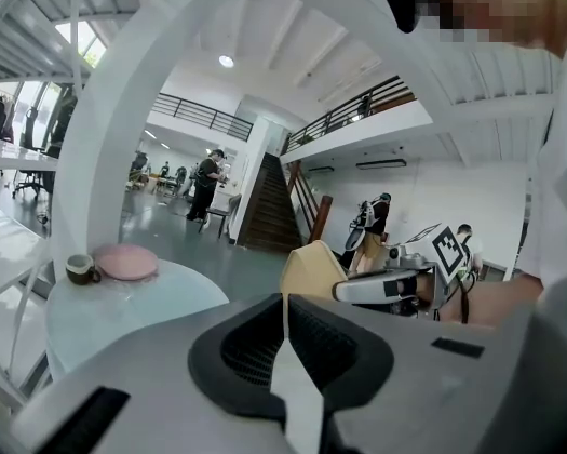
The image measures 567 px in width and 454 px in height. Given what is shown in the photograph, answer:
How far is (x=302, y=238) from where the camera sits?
138.38 inches

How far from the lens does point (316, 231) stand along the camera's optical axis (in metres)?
2.970

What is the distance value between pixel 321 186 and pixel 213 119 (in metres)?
4.237

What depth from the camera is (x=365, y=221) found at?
234.8 centimetres

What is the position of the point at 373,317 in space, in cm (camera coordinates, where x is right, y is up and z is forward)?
(4.3, -4.4, 6.9)

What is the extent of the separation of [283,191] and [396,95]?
128.39 inches

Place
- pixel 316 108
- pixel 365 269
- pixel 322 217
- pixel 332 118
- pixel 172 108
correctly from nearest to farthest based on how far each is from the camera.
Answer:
pixel 365 269 → pixel 322 217 → pixel 332 118 → pixel 172 108 → pixel 316 108

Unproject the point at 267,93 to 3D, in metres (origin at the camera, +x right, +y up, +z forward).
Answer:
(-0.586, 4.661, 4.664)

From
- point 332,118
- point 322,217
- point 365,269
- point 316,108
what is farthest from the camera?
point 316,108

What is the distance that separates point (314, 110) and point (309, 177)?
2.866 metres

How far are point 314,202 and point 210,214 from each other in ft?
6.739

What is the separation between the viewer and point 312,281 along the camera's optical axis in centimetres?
20.4

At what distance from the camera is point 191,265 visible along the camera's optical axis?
5.320ft

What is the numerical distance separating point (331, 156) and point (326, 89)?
3228mm

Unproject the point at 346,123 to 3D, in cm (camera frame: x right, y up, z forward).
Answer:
(140.2, 228.8, 309.6)

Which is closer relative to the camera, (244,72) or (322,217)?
(322,217)

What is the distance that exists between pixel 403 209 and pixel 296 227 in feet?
7.129

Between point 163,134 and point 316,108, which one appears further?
point 316,108

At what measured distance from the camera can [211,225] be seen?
10.063 feet

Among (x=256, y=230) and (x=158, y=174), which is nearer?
(x=256, y=230)

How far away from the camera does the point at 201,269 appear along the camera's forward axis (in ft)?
5.307

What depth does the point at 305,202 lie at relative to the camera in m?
3.869

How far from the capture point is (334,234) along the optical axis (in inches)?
158.35
